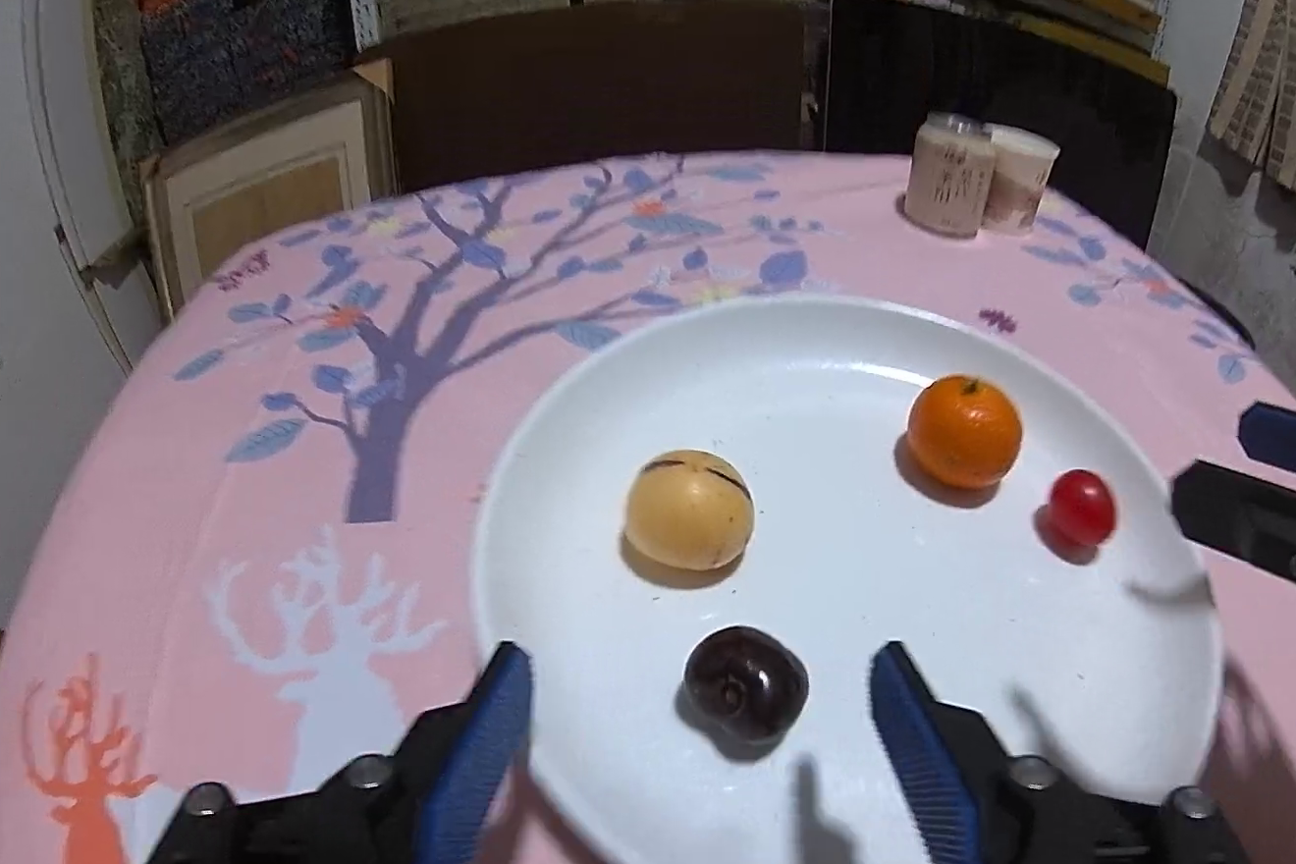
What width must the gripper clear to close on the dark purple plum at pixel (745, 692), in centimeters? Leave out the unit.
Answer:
3.1
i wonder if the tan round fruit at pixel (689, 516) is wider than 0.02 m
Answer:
yes
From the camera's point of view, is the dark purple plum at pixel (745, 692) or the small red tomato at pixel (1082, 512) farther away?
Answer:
small red tomato
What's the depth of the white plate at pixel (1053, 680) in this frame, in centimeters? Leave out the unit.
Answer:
17.1
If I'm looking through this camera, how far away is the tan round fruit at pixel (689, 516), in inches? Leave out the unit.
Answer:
7.1
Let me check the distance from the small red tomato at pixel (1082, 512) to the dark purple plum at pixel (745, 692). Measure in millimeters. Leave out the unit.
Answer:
143
